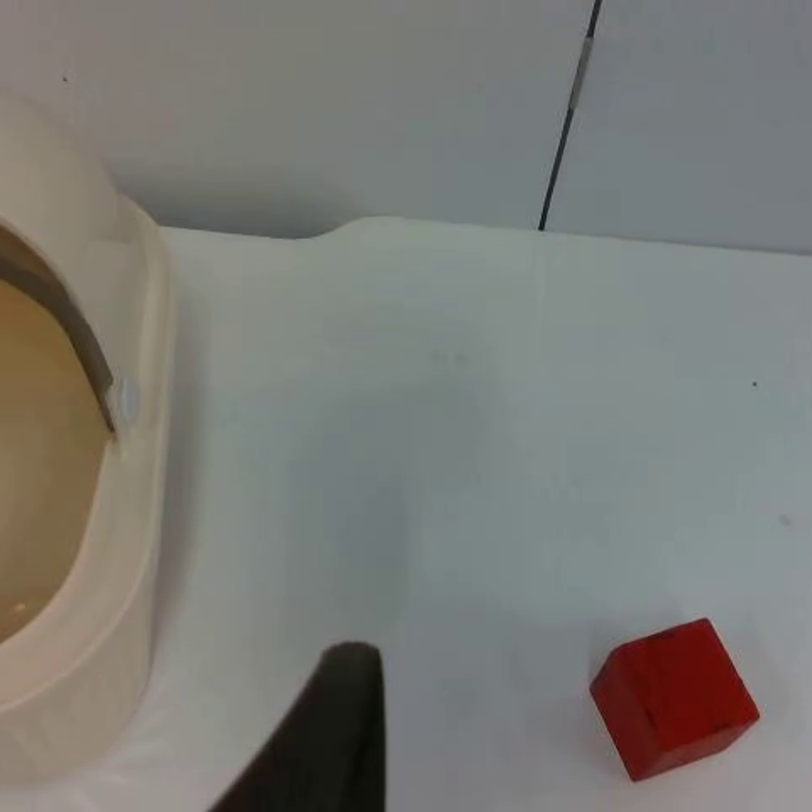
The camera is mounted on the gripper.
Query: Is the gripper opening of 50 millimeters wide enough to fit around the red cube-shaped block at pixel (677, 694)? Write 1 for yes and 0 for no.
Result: 0
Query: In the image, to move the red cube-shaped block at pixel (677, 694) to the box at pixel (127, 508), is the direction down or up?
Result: up
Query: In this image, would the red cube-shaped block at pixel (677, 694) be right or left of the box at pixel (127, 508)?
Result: right
